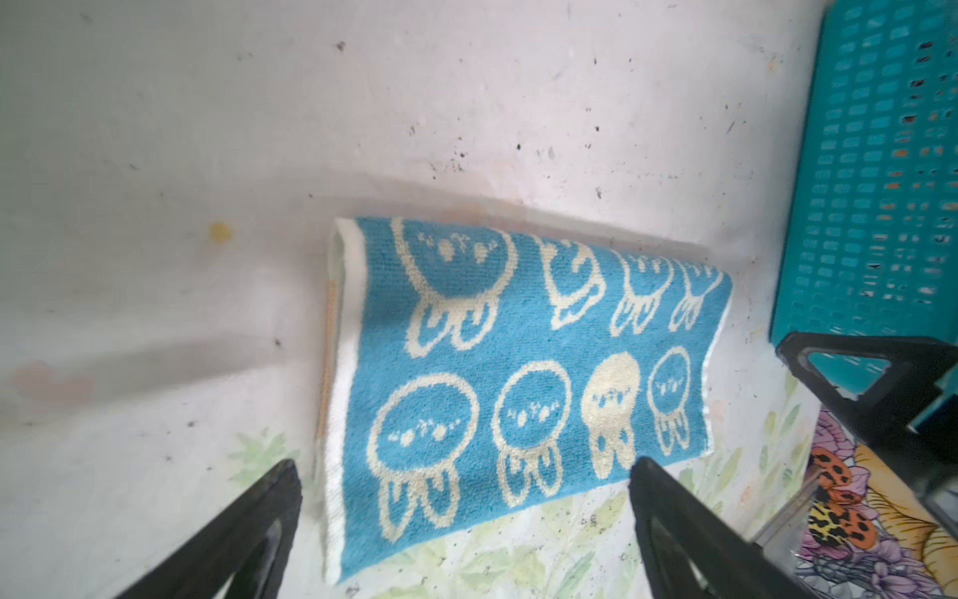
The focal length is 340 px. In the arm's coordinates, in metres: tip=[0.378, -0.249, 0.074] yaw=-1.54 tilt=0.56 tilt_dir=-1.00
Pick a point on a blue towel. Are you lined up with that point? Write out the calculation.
Blue towel: at (524, 352)
Where the gripper would land: (412, 409)
Offset right in the image ≈ 0.054 m
Offset up in the image ≈ 0.011 m
Image right, in the arm's axes = (cos(yaw), sin(yaw)) = (cos(-1.54), sin(-1.54)) = (0.031, -1.000)
Image up, in the arm's axes = (-sin(yaw), cos(yaw)) = (1.000, 0.031)
Move = offset right * image right + offset up * image up = 0.054 * (0.031, -1.000) + 0.011 * (1.000, 0.031) = (0.013, -0.054) m
Goal = tip + move = (0.378, -0.249) + (0.013, -0.054) = (0.391, -0.303) m
Length of the move = sqrt(0.013^2 + (-0.054)^2) = 0.056 m
Lined up (within 0.02 m)? 0.056 >= 0.02, so no
